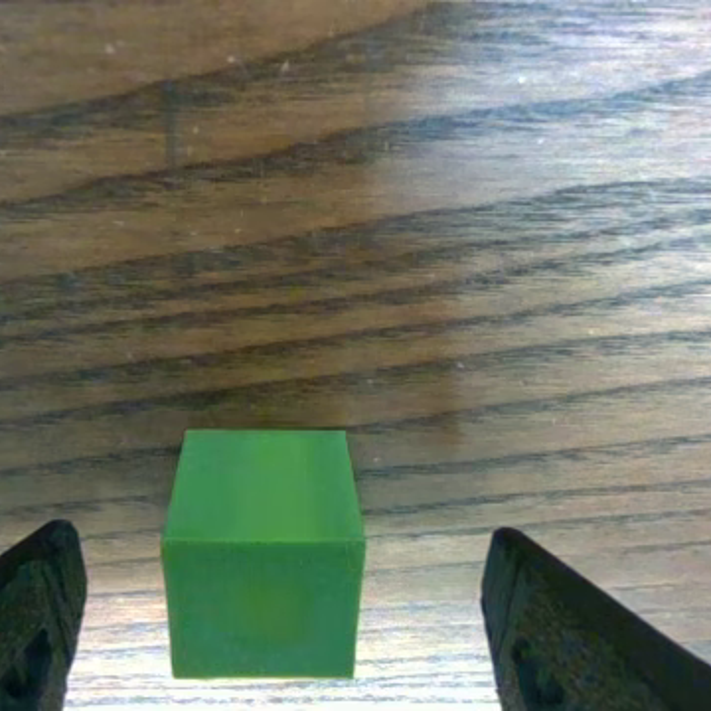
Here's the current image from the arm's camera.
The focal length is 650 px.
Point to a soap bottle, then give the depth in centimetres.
Not in frame.
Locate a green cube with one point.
(x=265, y=563)
